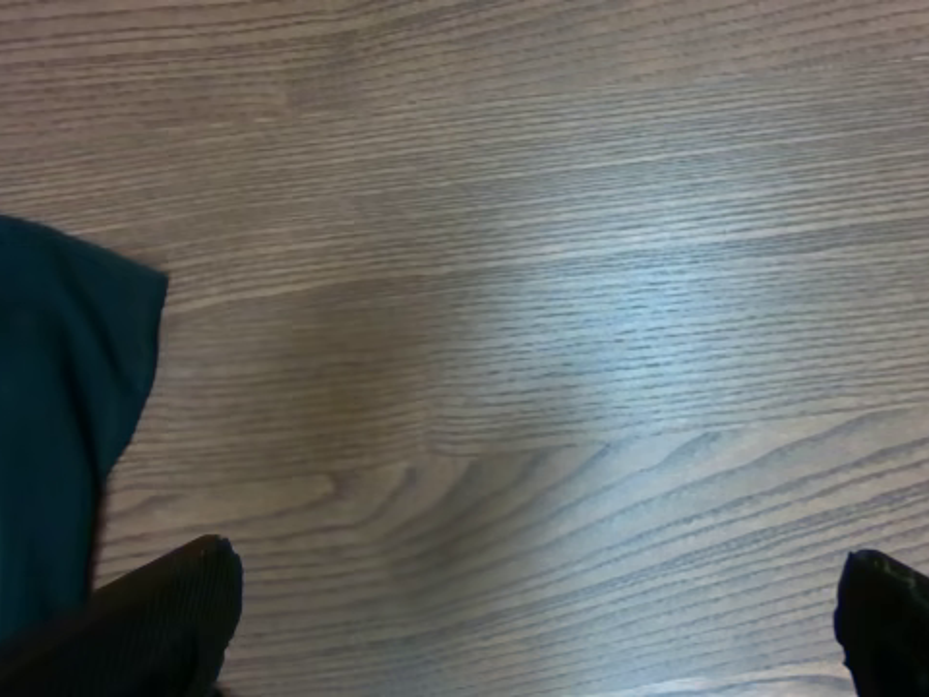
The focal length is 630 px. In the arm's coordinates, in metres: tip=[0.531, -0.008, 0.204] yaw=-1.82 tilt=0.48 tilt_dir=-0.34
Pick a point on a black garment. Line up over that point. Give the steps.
Black garment: pixel (39, 303)
Spot straight below the gripper: (518, 431)
Gap right in the image ≈ -0.218 m
Gap up in the image ≈ 0.058 m
Image right, in the arm's axes = (cos(yaw), sin(yaw)) = (cos(-1.82), sin(-1.82)) = (-0.247, -0.969)
Image up, in the arm's axes = (-sin(yaw), cos(yaw)) = (0.969, -0.247)
Move = gap right × image right + gap up × image up = -0.218 × (-0.247, -0.969) + 0.058 × (0.969, -0.247) = (0.110, 0.197) m
Goal = tip + move = (0.531, -0.008) + (0.110, 0.197) = (0.641, 0.189) m
Distance to move = √(0.110² + 0.197²) = 0.226 m
Already lined up (within 0.02 m)? 0.226 ≥ 0.02, so no
